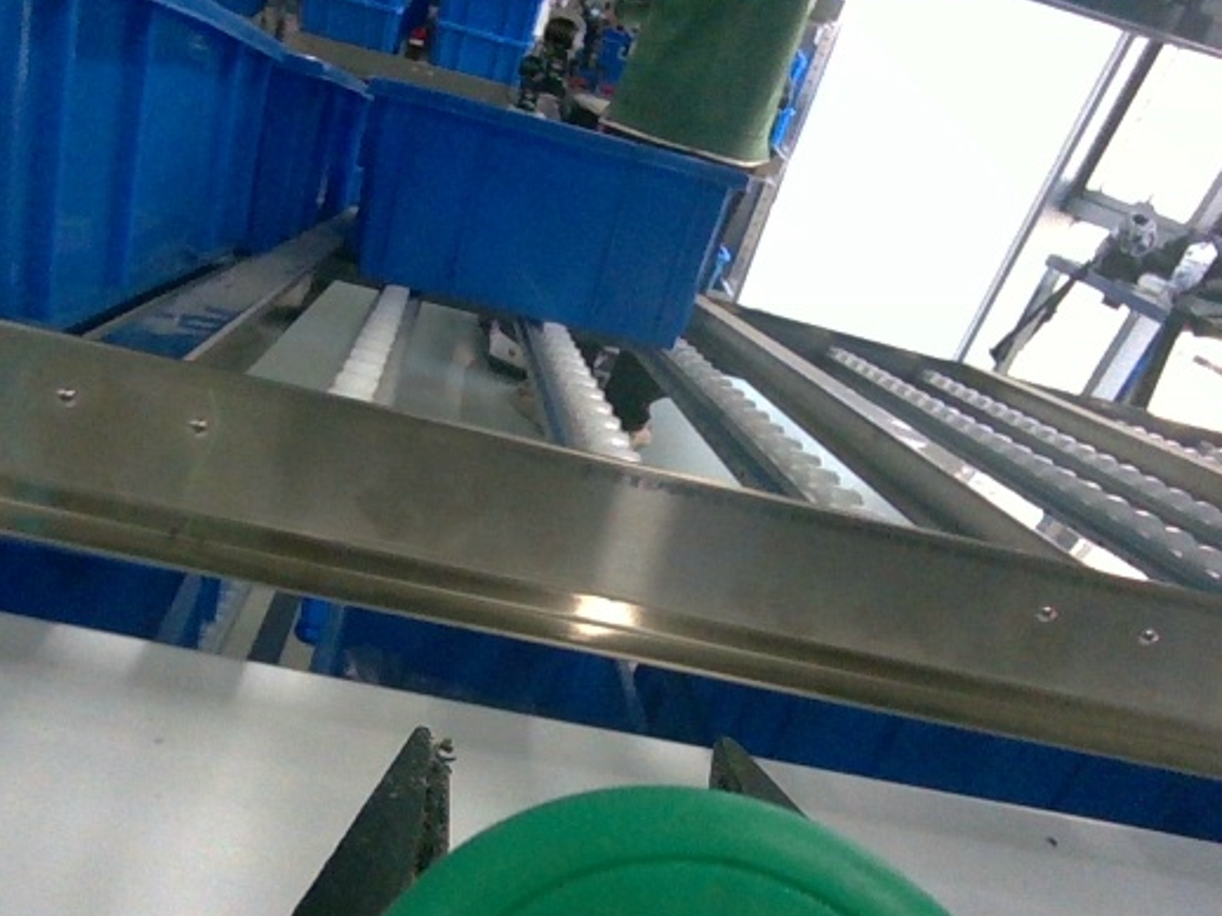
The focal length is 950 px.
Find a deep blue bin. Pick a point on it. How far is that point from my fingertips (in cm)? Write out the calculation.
Where the fingertips would meet: pixel (568, 764), depth ~ 10.1 cm
Deep blue bin: pixel (465, 213), depth ~ 86.1 cm
Ahead = object depth - fingertip depth = 86.1 - 10.1 = 76.0 cm
Right of the fingertips ~ -2.7 cm
Down from the fingertips ~ -33.2 cm
Straight-line distance = sqrt(ahead**2 + right**2 + down**2) = sqrt(76.0**2 + (-2.7)**2 + (-33.2)**2) = 83.0 cm
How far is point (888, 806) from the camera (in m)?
0.544
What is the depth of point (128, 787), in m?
0.428
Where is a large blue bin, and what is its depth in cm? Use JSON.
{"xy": [27, 142], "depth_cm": 38.8}
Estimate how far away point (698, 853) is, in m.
0.079
